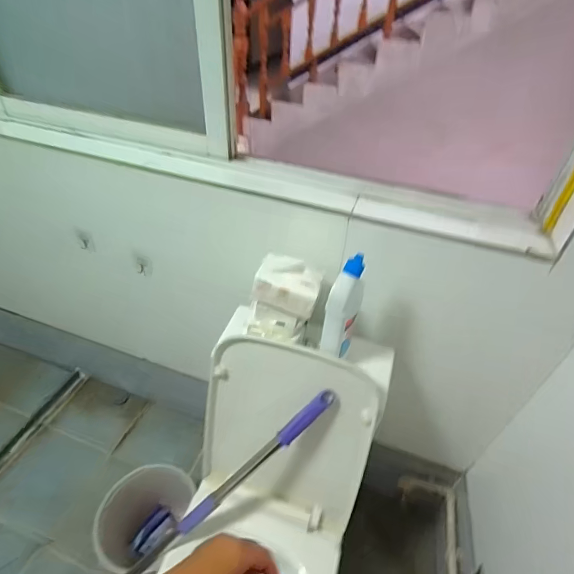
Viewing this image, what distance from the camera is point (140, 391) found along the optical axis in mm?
1524

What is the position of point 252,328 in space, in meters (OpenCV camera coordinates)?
(-0.067, 0.081, 0.746)

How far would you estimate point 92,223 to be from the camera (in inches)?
58.95

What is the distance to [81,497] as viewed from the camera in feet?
4.172

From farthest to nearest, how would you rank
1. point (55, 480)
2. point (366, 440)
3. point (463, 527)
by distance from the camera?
point (55, 480)
point (463, 527)
point (366, 440)

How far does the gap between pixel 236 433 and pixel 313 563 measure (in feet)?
1.015

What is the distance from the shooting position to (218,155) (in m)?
0.818

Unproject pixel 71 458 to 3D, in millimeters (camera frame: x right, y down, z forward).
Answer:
(-754, 600, 1320)

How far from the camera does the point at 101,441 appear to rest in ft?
4.530

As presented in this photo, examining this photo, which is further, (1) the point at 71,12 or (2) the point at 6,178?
(2) the point at 6,178

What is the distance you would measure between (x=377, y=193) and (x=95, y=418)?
52.29 inches

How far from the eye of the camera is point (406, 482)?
114.1 cm

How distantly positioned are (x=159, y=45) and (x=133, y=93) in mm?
124

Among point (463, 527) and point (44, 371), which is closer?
point (463, 527)

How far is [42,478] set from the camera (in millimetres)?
1274

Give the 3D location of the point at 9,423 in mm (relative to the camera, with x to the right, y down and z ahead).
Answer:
(-1113, 546, 1513)

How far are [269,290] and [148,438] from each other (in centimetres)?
106.0

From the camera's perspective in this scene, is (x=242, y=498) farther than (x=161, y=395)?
No

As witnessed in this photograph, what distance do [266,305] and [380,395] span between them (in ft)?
0.863

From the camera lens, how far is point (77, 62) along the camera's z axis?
2.634 ft

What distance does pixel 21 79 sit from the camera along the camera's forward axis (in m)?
0.878

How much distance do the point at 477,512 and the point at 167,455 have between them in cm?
105.1

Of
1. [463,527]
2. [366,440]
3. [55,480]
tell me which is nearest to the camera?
[366,440]
